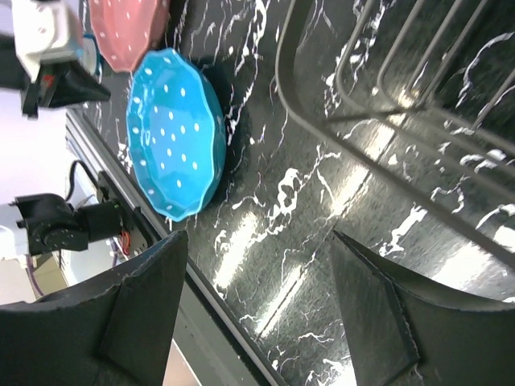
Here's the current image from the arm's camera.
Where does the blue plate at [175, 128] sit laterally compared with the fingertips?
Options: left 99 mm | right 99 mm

left 99 mm

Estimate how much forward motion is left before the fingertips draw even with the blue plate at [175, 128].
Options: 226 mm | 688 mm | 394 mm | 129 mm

226 mm

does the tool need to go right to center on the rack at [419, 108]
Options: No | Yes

Yes

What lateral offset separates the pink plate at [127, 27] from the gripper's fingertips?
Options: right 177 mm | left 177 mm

left 177 mm

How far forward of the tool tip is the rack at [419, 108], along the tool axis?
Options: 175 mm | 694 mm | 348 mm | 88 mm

88 mm

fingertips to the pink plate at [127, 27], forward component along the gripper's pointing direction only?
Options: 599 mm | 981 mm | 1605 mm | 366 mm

366 mm

